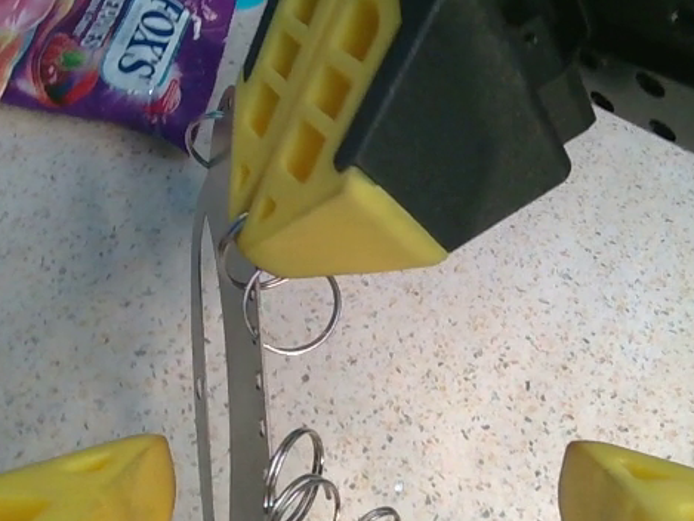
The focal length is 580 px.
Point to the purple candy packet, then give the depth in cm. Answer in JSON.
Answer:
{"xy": [61, 33], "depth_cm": 32.4}

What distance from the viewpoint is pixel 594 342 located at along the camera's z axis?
0.31 m

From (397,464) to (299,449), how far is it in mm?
43

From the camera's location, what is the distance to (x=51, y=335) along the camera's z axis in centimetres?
25.5

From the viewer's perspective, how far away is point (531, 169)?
11.3 centimetres

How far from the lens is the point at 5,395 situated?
9.30 inches

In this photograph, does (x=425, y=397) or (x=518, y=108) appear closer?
(x=518, y=108)

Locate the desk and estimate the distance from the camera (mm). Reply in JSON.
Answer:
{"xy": [551, 350], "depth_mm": 299}

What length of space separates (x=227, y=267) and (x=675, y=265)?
12.57 inches

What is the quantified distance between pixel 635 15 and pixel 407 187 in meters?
0.05

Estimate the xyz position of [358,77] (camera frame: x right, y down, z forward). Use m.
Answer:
(0.002, -0.030, 0.095)

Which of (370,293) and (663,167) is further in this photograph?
(663,167)

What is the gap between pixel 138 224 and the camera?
297 mm

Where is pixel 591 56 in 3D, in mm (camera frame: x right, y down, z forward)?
(48, -40, 112)

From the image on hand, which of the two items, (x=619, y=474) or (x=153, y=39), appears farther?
(x=153, y=39)

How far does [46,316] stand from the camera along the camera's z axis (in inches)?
10.20

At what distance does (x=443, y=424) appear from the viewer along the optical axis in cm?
26.4

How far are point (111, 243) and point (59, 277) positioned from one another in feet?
0.10

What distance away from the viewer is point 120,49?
0.32m
